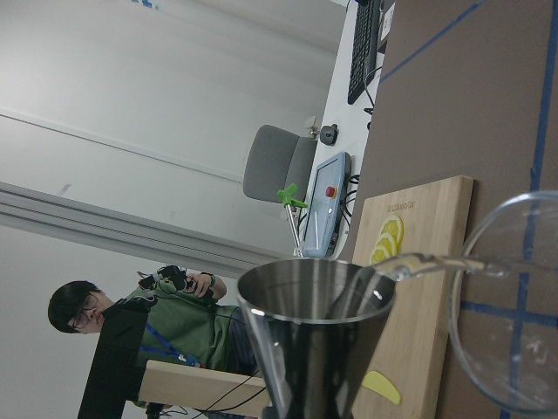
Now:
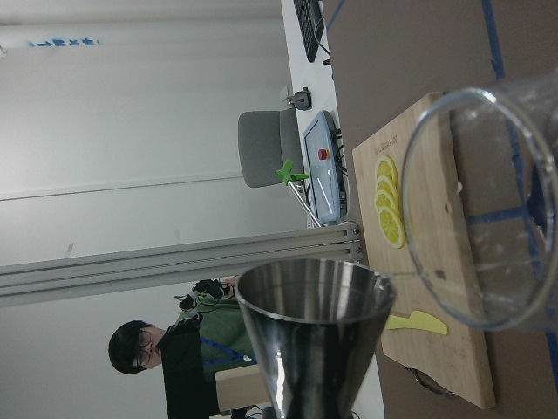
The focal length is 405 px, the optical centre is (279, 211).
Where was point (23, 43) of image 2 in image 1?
out of view
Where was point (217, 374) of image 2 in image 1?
[149, 361]
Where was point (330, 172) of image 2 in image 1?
[330, 210]
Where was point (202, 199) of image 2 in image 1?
[196, 190]
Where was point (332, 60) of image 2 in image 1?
[374, 110]
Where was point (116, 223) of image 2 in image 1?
[105, 180]
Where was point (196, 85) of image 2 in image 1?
[232, 82]
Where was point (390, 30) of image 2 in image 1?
[442, 104]
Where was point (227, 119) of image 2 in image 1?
[248, 124]
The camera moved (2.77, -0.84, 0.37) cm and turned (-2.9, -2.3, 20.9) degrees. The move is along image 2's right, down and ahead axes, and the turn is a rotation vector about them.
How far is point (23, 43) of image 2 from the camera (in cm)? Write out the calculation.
In image 1: out of view, so can't triangulate
Depth ≈ 223.1 cm
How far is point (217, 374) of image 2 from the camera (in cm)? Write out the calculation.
In image 1: (149, 361)
Lens distortion: small
Without the rotation = (149, 361) rotated by (2.9, 2.3, -20.9) degrees = (225, 370)
Parallax in x = 225 − 217 = 8 px, too small to triangulate
Depth ≈ 126.3 cm
